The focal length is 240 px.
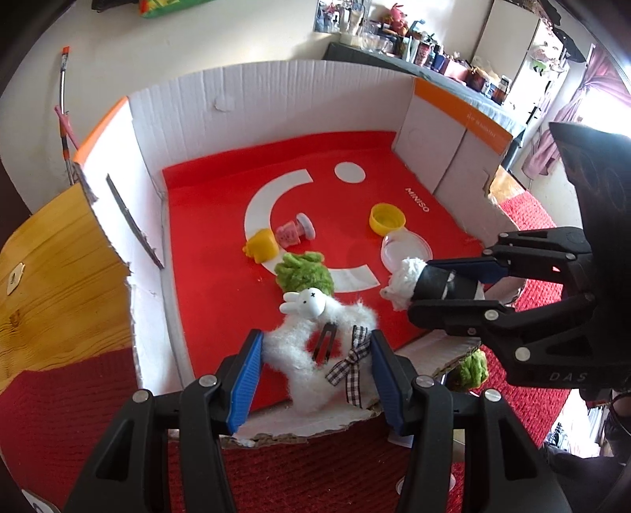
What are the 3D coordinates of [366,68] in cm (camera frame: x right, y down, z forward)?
(4.8, -19.5, 16.6)

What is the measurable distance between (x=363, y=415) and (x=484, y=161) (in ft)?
0.72

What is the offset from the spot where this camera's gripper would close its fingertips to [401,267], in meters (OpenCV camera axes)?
(0.049, -0.038, 0.003)

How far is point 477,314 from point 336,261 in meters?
0.10

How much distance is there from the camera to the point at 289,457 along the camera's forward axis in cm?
10.8

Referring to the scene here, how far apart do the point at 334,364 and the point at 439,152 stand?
22.8 centimetres

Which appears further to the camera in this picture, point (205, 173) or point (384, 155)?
point (384, 155)

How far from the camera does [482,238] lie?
193 mm

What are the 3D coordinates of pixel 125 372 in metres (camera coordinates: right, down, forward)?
(-0.128, 0.067, 0.114)

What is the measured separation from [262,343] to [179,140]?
0.577 ft

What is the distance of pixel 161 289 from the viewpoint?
0.475 ft

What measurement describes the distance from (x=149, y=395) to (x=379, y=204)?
0.20m

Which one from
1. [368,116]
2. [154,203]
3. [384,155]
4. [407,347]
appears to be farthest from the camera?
[384,155]

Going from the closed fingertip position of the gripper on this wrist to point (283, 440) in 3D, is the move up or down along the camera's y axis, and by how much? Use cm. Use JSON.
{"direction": "down", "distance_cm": 3.3}

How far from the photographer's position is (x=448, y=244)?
0.19m

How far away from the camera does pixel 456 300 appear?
0.11 metres

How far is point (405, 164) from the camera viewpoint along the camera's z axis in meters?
0.25

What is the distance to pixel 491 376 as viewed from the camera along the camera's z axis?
14.3cm

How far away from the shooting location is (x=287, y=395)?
0.12 m

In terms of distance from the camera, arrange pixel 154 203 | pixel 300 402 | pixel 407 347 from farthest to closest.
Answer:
pixel 154 203 > pixel 407 347 > pixel 300 402

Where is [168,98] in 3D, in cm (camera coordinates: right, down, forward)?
(-11.3, -13.3, 12.3)

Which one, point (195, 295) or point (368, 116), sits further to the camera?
point (368, 116)

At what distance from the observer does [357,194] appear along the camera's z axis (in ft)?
0.71

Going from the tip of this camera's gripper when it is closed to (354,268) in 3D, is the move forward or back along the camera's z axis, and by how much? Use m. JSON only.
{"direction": "forward", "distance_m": 0.043}

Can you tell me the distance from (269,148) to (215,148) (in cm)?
5.1

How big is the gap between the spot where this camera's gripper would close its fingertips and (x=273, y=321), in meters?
0.03

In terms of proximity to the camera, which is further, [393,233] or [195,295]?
[393,233]
